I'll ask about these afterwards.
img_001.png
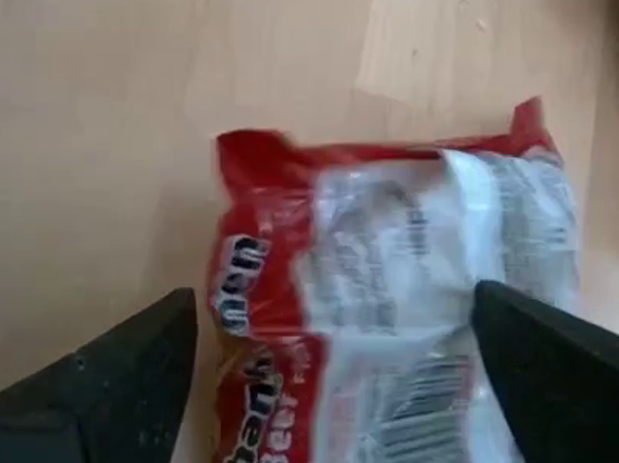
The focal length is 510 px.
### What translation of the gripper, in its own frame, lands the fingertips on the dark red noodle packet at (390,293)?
right: 0.5 in, up: 0.3 in, back: 0.2 in

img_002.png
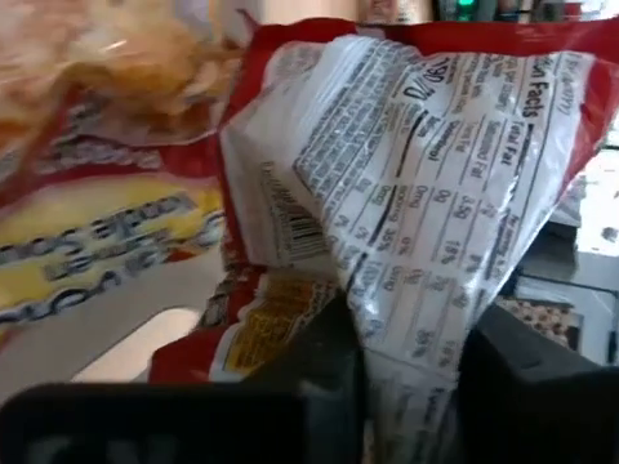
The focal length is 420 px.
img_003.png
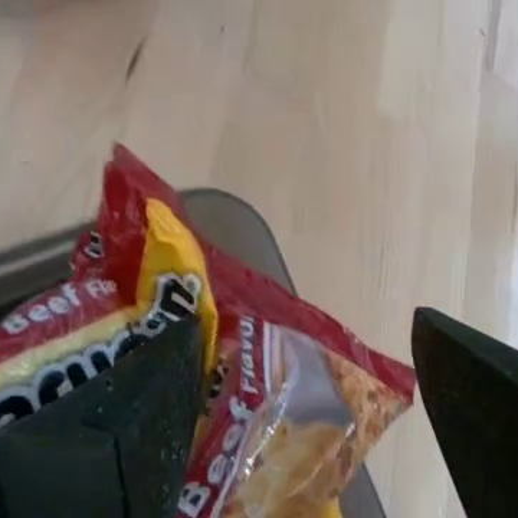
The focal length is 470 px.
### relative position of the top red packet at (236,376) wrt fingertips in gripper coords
left: 0.6 in, down: 0.3 in, back: 0.1 in

